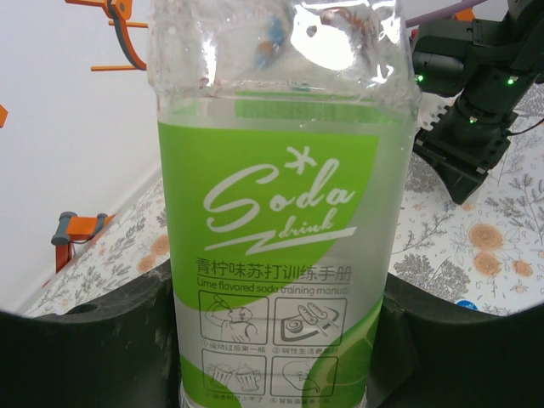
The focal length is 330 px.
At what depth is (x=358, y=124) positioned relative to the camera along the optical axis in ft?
0.198

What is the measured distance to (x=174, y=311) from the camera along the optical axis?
0.094 meters

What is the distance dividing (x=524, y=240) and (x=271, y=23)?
1.635 feet

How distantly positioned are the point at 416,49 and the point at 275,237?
1.170 ft

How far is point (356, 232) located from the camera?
68 mm

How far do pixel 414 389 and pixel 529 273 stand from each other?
0.445 metres

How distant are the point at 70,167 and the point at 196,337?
1.950 ft

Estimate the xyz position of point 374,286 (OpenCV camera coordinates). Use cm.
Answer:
(2.4, 1.9, 7.7)

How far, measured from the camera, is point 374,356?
86 millimetres

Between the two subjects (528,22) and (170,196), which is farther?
(528,22)

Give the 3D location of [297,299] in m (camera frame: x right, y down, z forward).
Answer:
(0.006, 0.021, 0.072)

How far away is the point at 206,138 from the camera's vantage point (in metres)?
0.061

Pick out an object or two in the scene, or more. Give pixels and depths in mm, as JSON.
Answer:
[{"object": "green bottle", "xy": [276, 221], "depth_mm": 66}]

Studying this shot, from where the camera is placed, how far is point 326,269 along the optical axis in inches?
2.76

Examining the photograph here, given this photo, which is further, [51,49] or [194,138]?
[51,49]

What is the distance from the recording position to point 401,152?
6.5 centimetres

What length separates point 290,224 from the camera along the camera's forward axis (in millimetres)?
66

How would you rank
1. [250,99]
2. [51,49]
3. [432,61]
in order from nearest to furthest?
[250,99] < [432,61] < [51,49]
